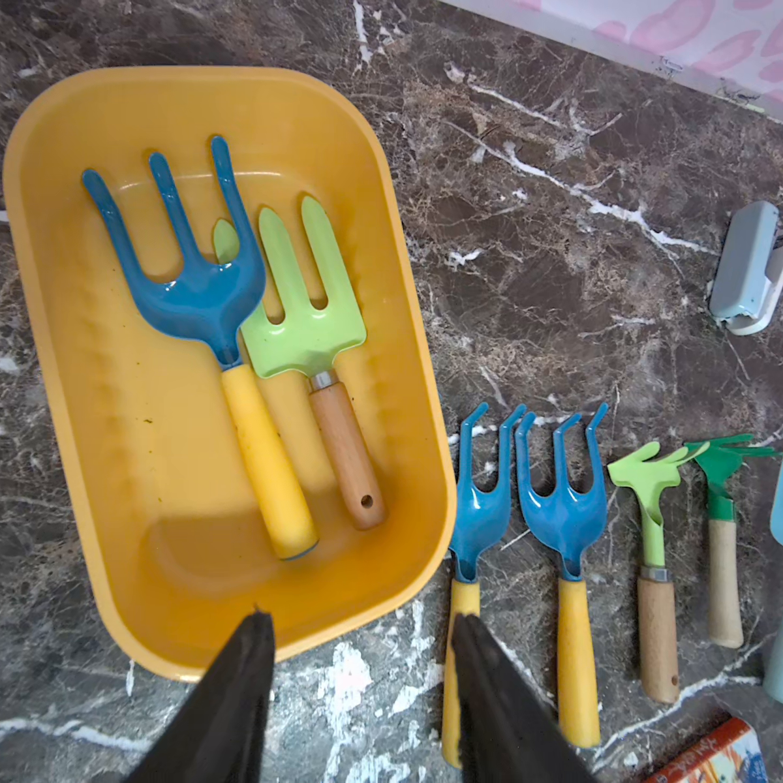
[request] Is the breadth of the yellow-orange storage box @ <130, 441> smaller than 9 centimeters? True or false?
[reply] false
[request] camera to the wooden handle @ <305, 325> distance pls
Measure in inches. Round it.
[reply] Around 10 inches.
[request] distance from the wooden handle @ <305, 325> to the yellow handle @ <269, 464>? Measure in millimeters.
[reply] 77 millimeters or so.
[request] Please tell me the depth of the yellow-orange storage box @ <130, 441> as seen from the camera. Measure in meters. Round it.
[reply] The yellow-orange storage box @ <130, 441> sits about 0.23 meters away.
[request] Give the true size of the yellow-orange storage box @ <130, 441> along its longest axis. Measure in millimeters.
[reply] Somewhere around 248 millimeters.
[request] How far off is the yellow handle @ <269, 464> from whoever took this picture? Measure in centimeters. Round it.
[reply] Its depth is about 24 centimeters.
